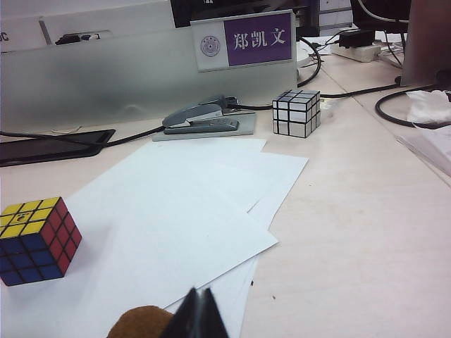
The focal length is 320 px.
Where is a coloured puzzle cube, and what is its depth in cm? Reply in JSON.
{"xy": [35, 239], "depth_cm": 28.7}
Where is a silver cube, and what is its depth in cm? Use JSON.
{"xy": [296, 111], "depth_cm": 48.8}
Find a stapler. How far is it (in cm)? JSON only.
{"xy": [208, 117], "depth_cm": 55.5}
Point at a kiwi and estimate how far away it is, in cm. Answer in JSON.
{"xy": [139, 324], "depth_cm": 20.5}
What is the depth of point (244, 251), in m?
0.310
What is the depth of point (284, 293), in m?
0.264
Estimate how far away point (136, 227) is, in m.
0.364
